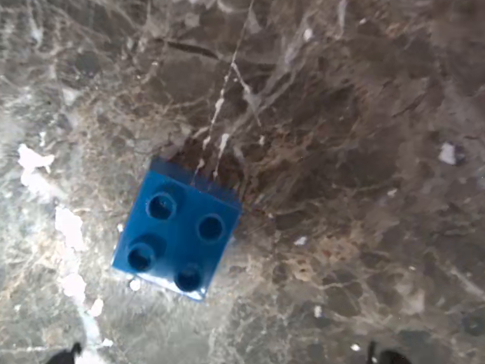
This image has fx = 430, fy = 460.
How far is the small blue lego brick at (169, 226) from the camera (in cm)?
13.2
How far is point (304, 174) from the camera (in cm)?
15.4
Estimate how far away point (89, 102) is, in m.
0.14
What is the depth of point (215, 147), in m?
0.15
